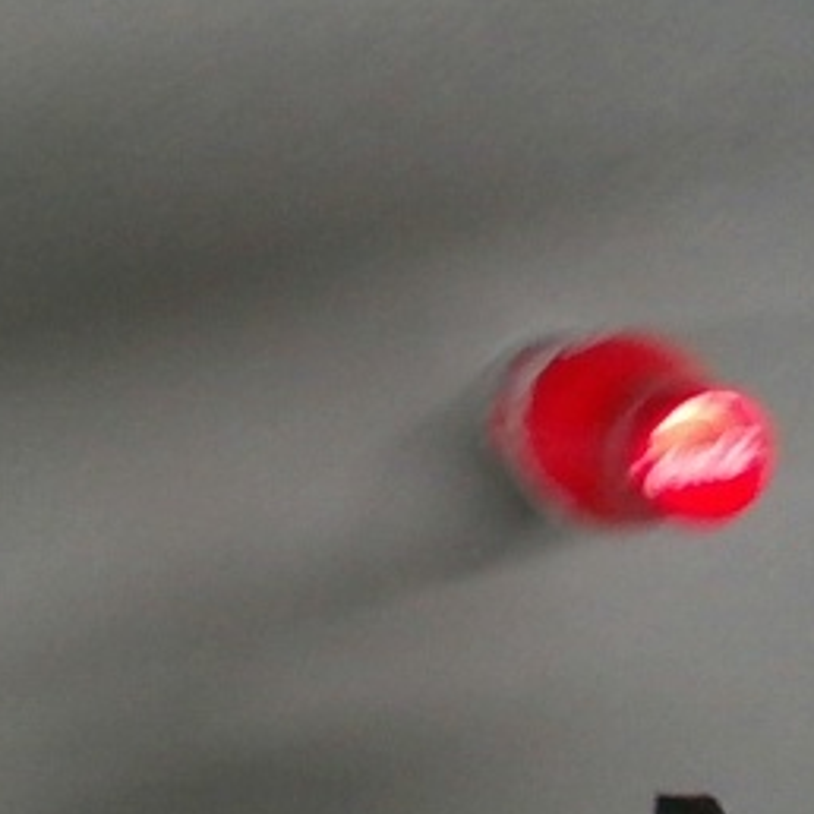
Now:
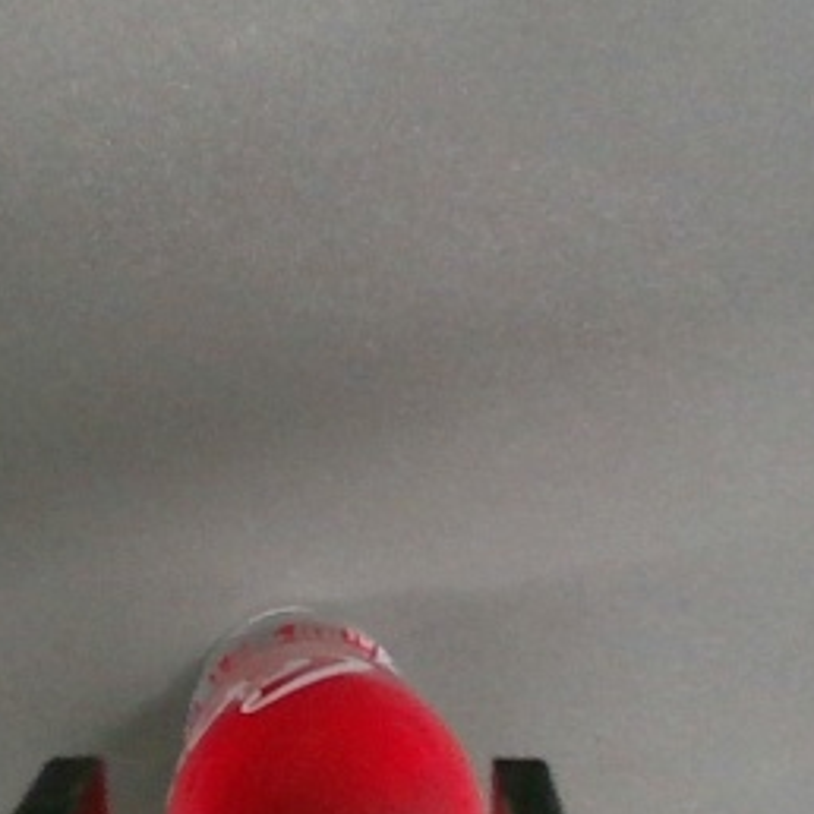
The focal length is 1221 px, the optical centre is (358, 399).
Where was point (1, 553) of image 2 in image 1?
[344, 295]
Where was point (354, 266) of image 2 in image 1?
[596, 87]
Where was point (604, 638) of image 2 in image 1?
[776, 364]
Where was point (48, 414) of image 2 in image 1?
[376, 196]
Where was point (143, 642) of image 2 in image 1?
[444, 359]
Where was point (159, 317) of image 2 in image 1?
[454, 125]
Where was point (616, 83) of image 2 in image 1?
out of view
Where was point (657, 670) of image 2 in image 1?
out of view
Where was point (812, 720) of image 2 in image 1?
out of view
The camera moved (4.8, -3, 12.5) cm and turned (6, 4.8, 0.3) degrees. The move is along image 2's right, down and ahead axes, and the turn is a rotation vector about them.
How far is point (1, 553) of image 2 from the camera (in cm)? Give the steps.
In image 1: (344, 295)
Lens distortion: small
With the camera's turn undone = (344, 295) rotated by (-6, -4.8, -0.3) degrees = (241, 423)
Parallax in x = 241 - 1 = 240 px
Pixels from centre = 241 - 358 = -117 px
Depth = (focal length * move right - pixels from centre * move ahead) / parallax = (1221 * 4.8 - (-117) * 12.5) / 240 = (5860.8 - (-1462.5)) / 240 = 7323.3 / 240 = 30.5 cm
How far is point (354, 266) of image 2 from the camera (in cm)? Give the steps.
In image 1: (596, 87)
Lens distortion: small
With the camera's turn undone = (596, 87) rotated by (-6, -4.8, -0.3) degrees = (486, 222)
Parallax in x = 486 - 354 = 132 px
Pixels from centre = 486 - 358 = 128 px
Depth = (focal length * move right - pixels from centre * move ahead) / parallax = (1221 * 4.8 - 128 * 12.5) / 132 = (5860.8 - 1600) / 132 = 4260.8 / 132 = 32.3 cm
